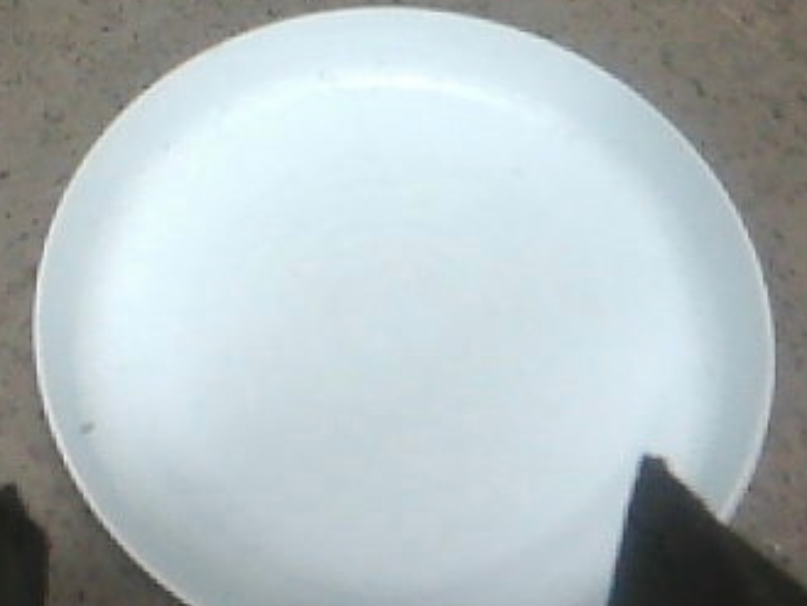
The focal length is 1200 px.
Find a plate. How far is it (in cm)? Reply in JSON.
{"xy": [391, 280], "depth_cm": 31.9}
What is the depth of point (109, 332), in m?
0.303
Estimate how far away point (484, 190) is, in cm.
33.2
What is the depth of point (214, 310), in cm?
31.2
